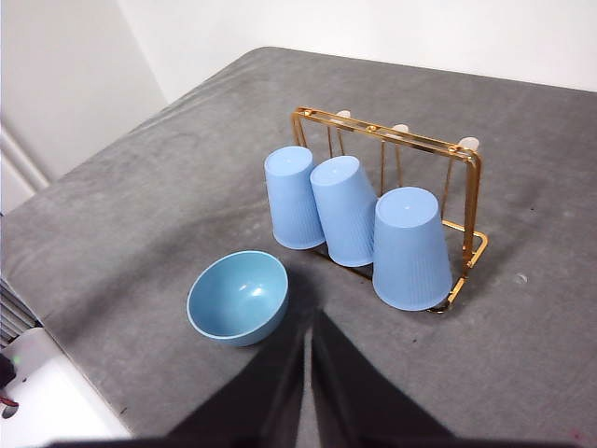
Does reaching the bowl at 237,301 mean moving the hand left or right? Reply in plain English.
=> The lateral correction needed for the bowl at 237,301 is to the left.
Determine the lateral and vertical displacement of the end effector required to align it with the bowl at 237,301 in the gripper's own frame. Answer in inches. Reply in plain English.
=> To center the bowl at 237,301 on the tool axis, the gripper moves 3.4 in to the left and 8.4 in down.
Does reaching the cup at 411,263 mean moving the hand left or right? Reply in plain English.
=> The lateral correction needed for the cup at 411,263 is to the right.
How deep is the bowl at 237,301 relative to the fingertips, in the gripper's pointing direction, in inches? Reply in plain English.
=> The approach depth from the fingertips to the bowl at 237,301 is about 14.1 in.
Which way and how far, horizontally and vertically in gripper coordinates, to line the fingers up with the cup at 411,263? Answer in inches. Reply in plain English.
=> The alignment correction needed for the cup at 411,263 in the gripper frame is 3.9 in to the right and 4.2 in down.
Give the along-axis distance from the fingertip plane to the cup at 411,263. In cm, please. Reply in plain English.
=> The axial distance from the jaws to the cup at 411,263 is 24.9 cm.
